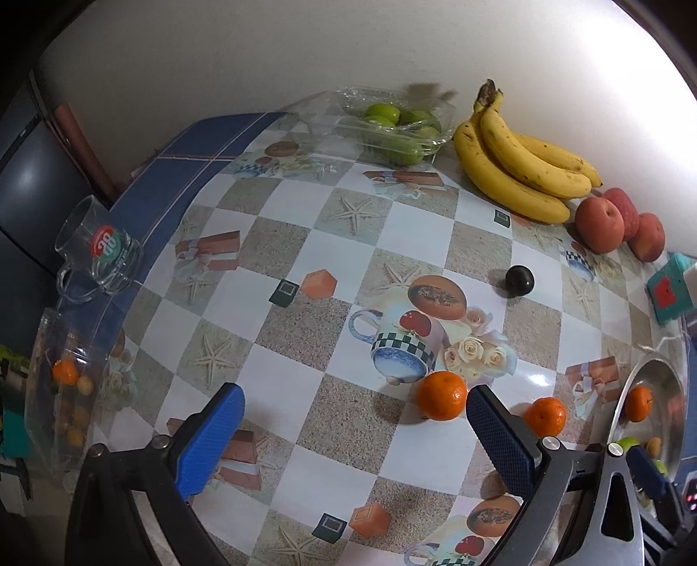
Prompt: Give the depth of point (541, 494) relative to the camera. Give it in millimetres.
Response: 44mm.

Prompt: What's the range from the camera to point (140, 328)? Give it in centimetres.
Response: 22.9cm.

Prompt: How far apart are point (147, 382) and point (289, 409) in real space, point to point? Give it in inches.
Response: 6.3in.

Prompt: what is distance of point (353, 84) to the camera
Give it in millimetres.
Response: 317mm.

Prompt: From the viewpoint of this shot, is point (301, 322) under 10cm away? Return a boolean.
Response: False

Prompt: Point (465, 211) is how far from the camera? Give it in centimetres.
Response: 26.1cm.

